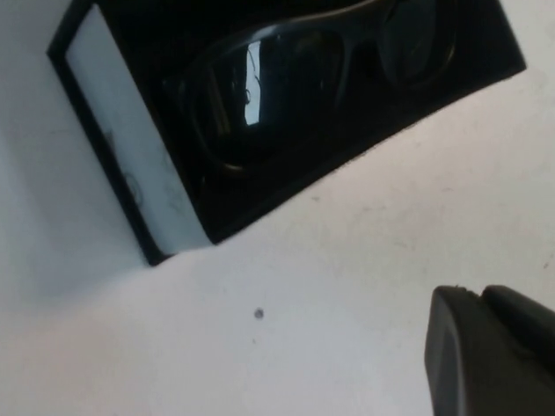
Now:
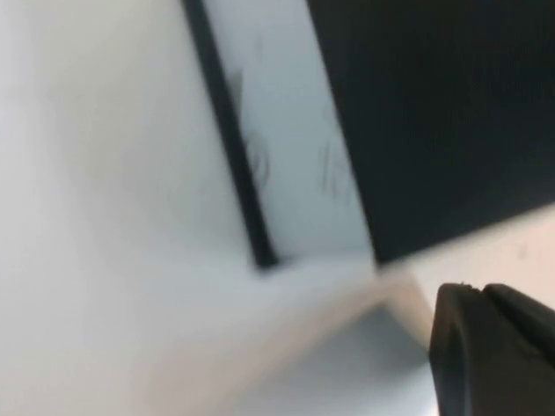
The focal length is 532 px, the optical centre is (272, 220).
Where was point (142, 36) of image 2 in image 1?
[12, 28]
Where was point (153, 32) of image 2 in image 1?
[20, 26]
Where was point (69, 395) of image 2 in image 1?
out of view
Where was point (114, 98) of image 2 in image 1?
out of view
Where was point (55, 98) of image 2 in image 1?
out of view
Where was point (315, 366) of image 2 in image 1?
[141, 259]
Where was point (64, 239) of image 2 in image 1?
out of view
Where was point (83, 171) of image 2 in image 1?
out of view
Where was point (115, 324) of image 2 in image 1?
out of view
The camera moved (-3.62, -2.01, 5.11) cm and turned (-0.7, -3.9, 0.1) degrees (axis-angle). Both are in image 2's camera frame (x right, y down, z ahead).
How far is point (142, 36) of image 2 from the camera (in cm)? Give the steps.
Same point in image 1: (12, 28)
Lens distortion: small
Corrected for the turn = (12, 28) rotated by (0.7, 3.9, -0.1) degrees = (54, 27)
Shift in x = 54 - 142 = -88 px
Pixels from centre = 54 - 272 = -218 px
Depth = (focal length · move right - pixels from centre · move ahead) / shift = (532 · (-3.62) - (-218) · 5.11) / (-88) = (-1925.84 - (-1113.98)) / (-88) = -811.86 / (-88) = 9.2 cm
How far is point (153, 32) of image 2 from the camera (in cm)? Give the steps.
Same point in image 1: (20, 26)
Lens distortion: small
Corrected for the turn = (20, 26) rotated by (0.7, 3.9, -0.1) degrees = (62, 25)
Shift in x = 62 - 153 = -91 px
Pixels from centre = 62 - 272 = -210 px
Depth = (focal length · move right - pixels from centre · move ahead) / shift = (532 · (-3.62) - (-210) · 5.11) / (-91) = (-1925.84 - (-1073.1)) / (-91) = -852.74 / (-91) = 9.4 cm
